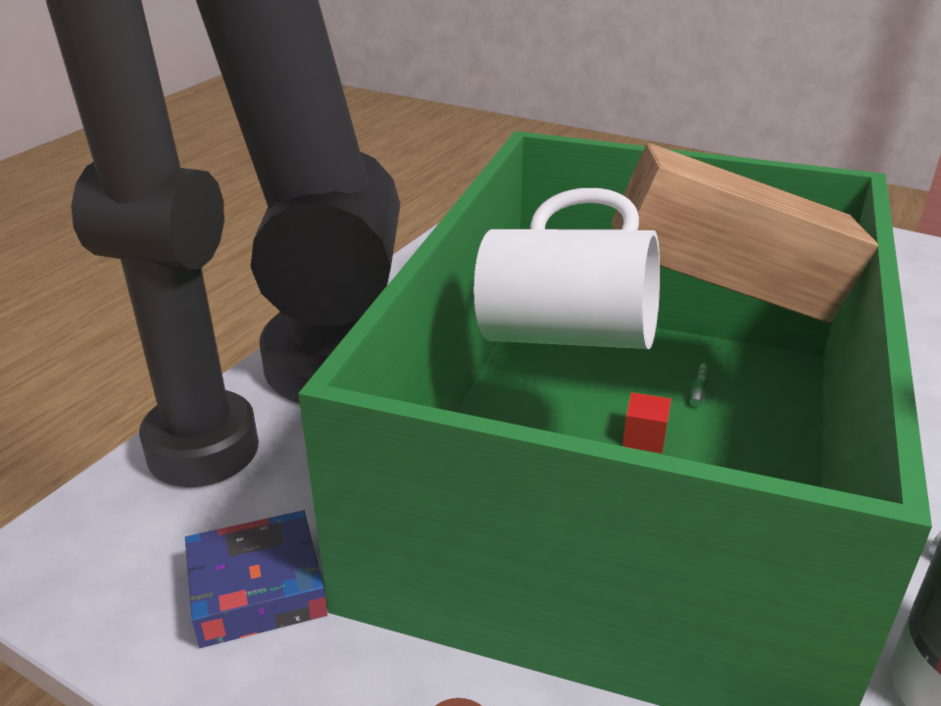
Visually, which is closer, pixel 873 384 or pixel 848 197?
pixel 873 384

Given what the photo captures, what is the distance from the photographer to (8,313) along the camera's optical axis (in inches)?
83.35

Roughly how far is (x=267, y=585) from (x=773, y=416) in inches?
16.29

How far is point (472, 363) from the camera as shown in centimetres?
73.3

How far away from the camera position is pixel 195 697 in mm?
503

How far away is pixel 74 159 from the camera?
114.71 inches

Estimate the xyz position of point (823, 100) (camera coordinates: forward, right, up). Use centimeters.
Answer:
(270.9, 107.8, 77.0)

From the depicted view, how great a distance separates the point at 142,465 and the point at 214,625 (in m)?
0.19

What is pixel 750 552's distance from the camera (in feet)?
1.37

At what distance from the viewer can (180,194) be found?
0.53 m

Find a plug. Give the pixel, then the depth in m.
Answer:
(699, 387), 0.719 m

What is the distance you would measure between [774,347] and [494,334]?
332 mm

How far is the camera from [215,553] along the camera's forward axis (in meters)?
0.56

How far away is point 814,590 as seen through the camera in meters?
0.42

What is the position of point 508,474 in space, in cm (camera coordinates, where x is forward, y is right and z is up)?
(43.9, 1.9, -6.0)

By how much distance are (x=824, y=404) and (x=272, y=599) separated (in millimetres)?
452

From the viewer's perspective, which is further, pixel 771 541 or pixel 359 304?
pixel 359 304

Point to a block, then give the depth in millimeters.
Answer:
[646, 423], 660 millimeters
